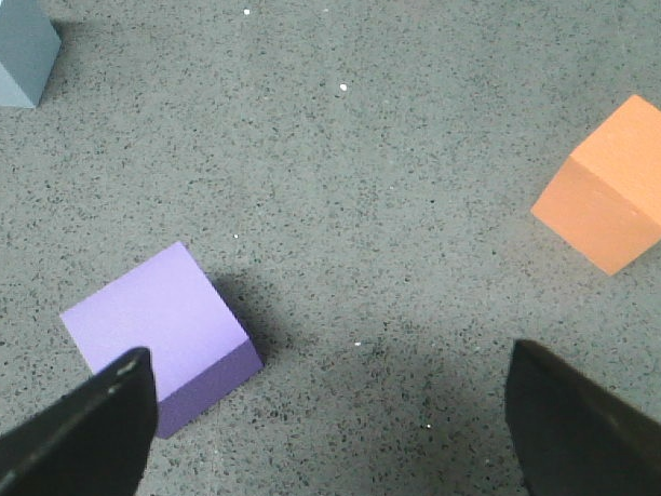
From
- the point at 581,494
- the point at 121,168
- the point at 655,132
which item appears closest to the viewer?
the point at 581,494

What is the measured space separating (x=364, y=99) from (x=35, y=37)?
0.716ft

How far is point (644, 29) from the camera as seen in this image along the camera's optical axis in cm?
39.3

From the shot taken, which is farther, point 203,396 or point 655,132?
point 655,132

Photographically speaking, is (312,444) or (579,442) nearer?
(579,442)

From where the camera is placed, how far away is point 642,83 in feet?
1.218

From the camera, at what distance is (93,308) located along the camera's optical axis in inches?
9.39

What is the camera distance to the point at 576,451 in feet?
0.295

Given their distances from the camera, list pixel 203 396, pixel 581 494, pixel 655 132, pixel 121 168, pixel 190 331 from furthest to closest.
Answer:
1. pixel 121 168
2. pixel 655 132
3. pixel 203 396
4. pixel 190 331
5. pixel 581 494

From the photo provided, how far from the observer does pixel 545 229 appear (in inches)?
12.73

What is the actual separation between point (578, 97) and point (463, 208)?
0.403 ft

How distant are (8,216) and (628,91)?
0.411 m

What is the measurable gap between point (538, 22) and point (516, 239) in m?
0.183

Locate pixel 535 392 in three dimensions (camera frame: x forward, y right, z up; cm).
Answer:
(10.4, 3.9, -2.8)

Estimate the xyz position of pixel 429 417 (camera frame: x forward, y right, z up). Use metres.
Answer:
(0.279, 0.051, -0.088)

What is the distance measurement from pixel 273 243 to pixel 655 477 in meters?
0.261

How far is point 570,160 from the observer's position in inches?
10.83

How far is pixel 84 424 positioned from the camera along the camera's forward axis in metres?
0.086

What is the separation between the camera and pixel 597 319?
0.988 feet

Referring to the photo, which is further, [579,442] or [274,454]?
[274,454]

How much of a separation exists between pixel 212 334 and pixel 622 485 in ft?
0.603

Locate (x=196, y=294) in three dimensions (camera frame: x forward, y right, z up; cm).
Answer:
(24.2, -6.1, -2.1)

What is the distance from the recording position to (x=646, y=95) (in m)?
0.367
